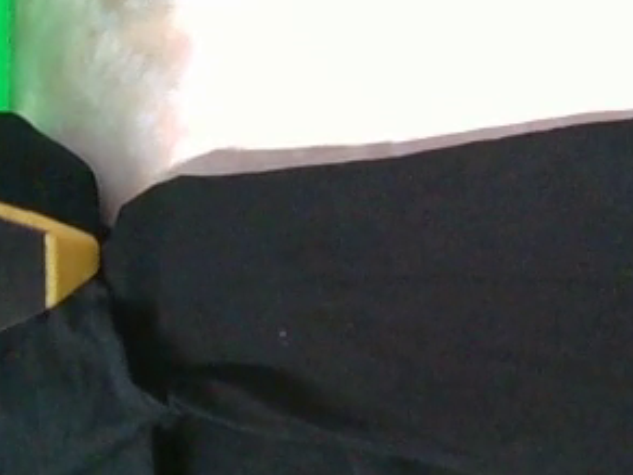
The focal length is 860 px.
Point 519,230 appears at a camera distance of 11.2 inches.
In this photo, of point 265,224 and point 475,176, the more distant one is point 265,224.
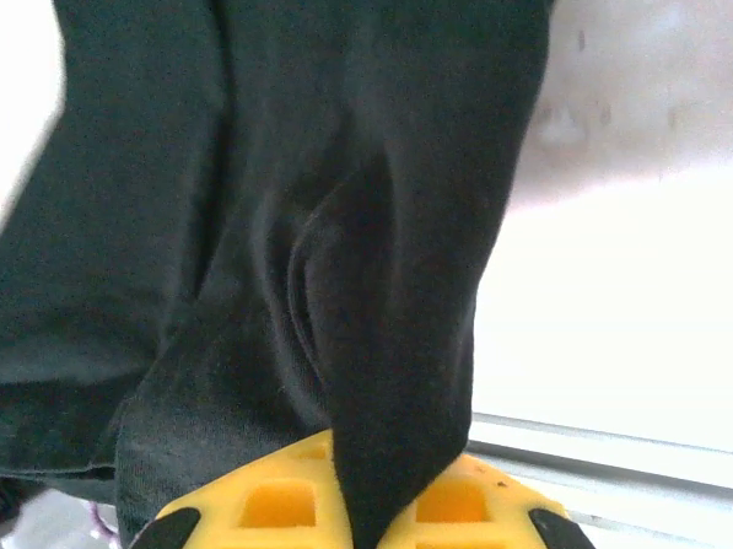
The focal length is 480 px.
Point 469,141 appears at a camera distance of 6.0 inches.
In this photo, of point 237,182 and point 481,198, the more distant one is point 237,182.
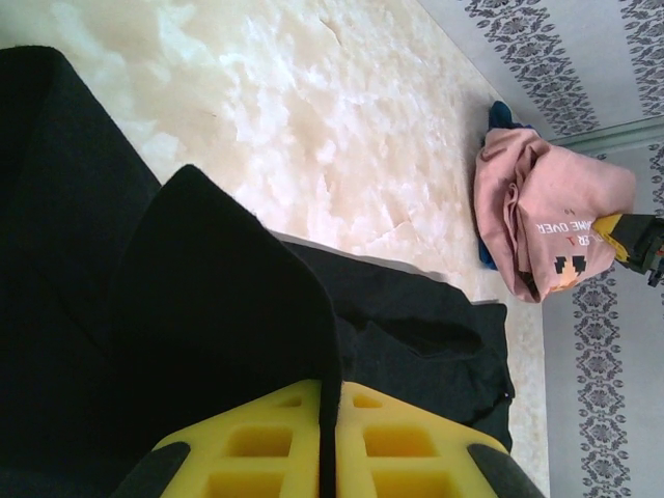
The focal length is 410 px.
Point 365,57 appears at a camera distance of 14.3 inches.
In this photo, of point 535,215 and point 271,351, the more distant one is point 535,215.
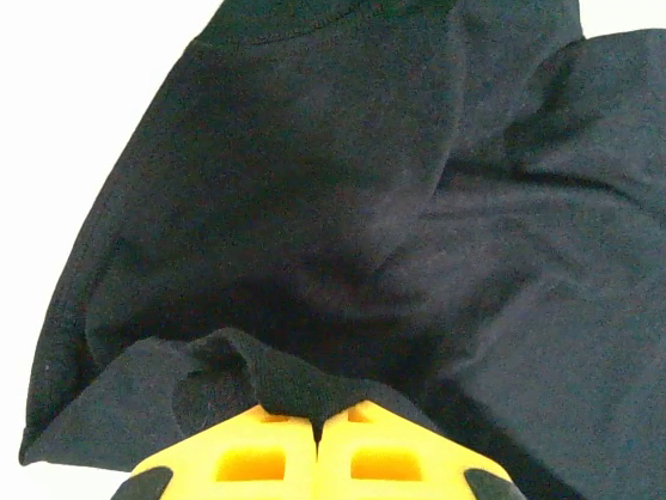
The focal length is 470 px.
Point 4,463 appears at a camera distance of 7.2 inches.
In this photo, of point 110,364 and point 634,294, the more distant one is point 634,294.
